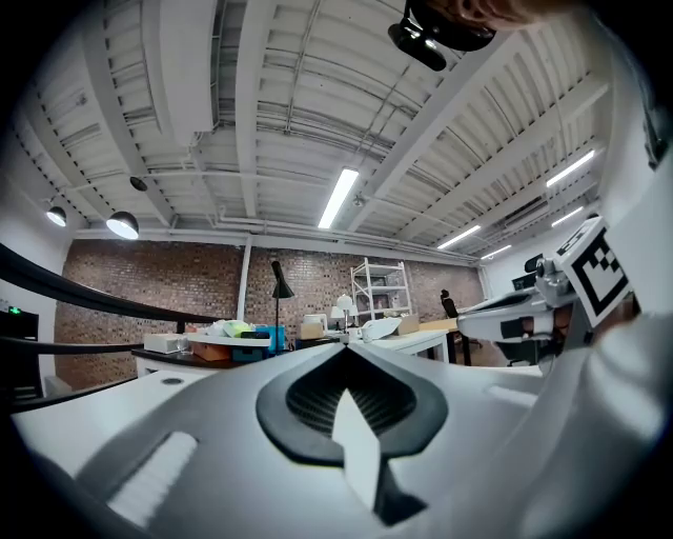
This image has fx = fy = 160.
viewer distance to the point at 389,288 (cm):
295.6
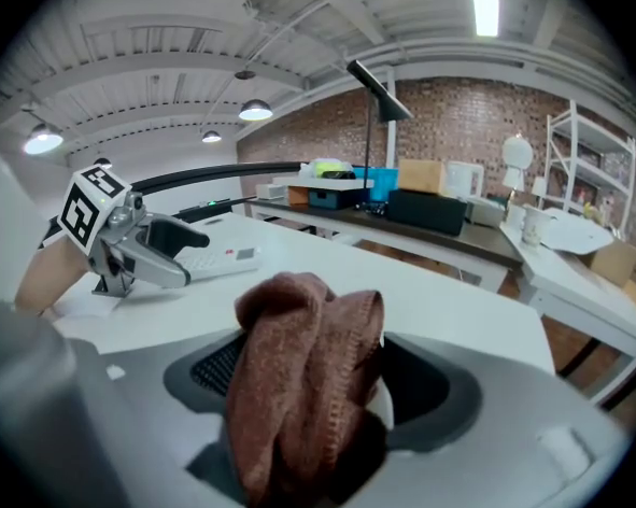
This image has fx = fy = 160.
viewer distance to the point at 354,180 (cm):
51.6
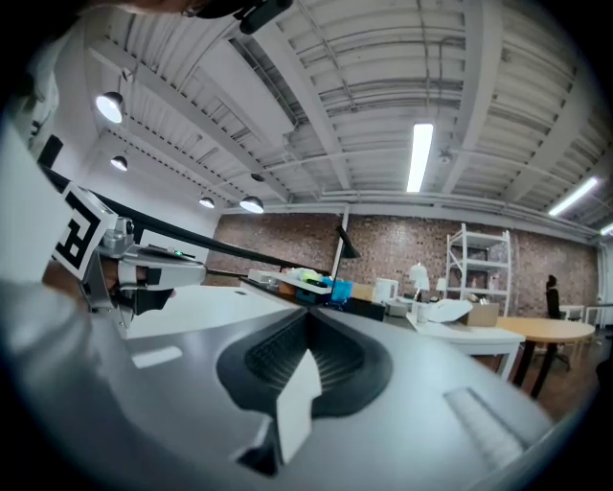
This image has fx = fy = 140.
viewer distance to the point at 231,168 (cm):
350.2
